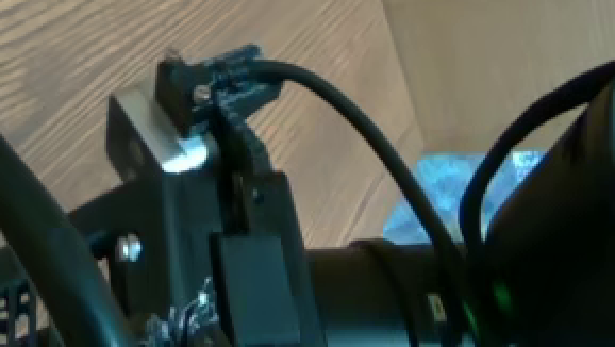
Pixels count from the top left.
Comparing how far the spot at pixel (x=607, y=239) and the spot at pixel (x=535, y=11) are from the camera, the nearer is the spot at pixel (x=607, y=239).
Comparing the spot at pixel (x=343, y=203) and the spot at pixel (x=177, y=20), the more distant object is the spot at pixel (x=343, y=203).
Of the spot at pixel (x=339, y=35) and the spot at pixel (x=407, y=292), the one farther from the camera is the spot at pixel (x=339, y=35).
